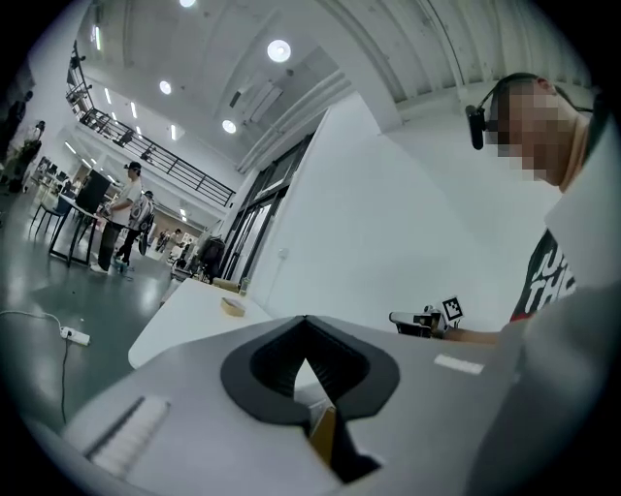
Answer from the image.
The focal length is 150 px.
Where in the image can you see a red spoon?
Not found.

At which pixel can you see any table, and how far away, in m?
<179, 321>, 0.37m

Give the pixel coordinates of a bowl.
No bowl visible.

